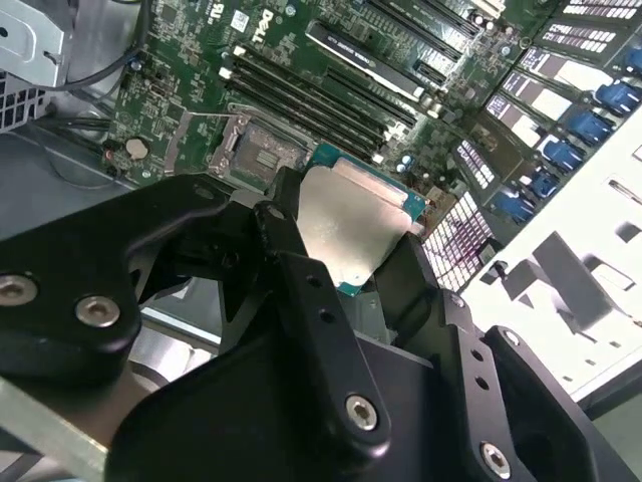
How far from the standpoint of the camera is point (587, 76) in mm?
249

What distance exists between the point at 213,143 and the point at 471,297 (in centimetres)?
26.3

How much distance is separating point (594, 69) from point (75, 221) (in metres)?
0.284

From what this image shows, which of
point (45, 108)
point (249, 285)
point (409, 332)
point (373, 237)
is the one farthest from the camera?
point (45, 108)

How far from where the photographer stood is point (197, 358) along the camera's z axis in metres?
0.502

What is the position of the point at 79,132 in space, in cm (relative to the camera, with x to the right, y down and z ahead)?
(-23.8, -10.6, 39.0)

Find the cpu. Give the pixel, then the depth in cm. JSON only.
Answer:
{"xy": [351, 226], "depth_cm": 14.3}

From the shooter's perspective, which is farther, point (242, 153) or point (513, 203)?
point (242, 153)

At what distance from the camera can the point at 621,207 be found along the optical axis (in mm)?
399

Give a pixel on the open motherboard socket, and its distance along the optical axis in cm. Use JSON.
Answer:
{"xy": [263, 153], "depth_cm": 37.3}

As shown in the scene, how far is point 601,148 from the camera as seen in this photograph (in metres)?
0.206

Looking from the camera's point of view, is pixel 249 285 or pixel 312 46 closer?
pixel 249 285

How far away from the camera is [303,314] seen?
7.5 centimetres

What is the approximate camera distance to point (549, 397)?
0.308 ft

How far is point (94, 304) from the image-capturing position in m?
0.061

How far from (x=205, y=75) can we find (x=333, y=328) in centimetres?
32.5

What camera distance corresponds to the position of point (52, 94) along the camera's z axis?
369mm

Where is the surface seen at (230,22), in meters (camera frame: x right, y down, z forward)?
(-0.072, -0.174, 0.318)

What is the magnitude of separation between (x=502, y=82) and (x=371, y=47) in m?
0.115
